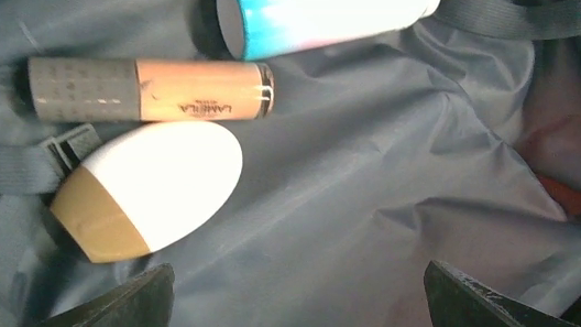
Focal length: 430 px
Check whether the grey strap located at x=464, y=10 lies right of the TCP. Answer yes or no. yes
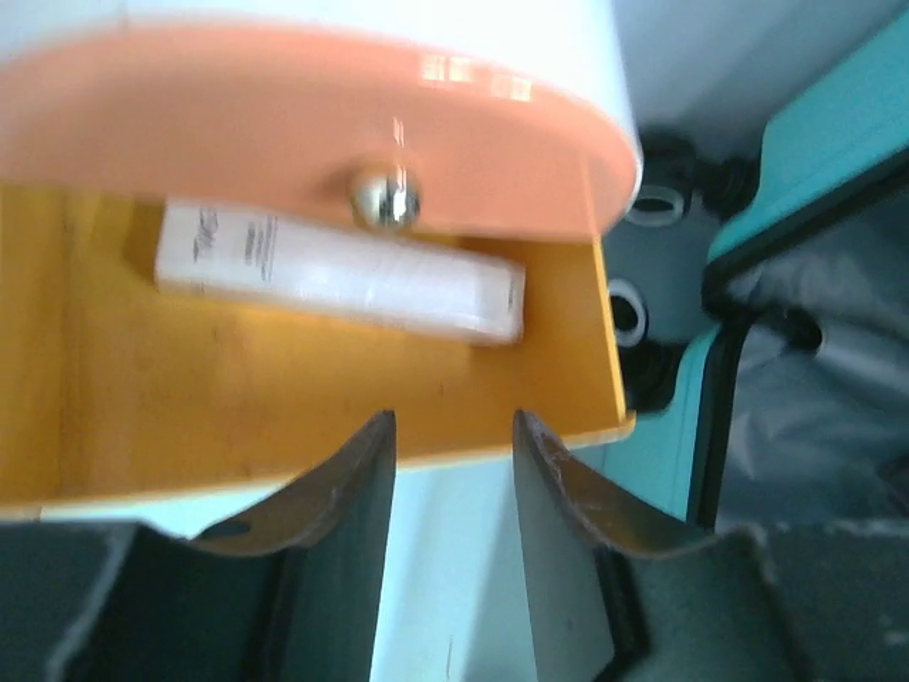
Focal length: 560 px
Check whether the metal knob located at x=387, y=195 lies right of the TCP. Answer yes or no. no
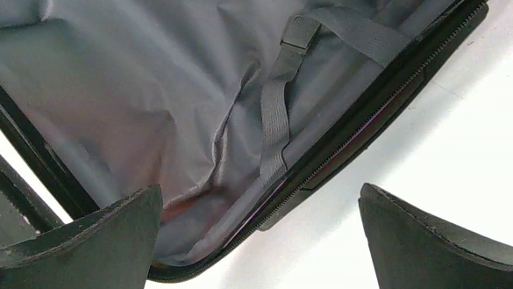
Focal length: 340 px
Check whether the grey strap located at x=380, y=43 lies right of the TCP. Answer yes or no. yes
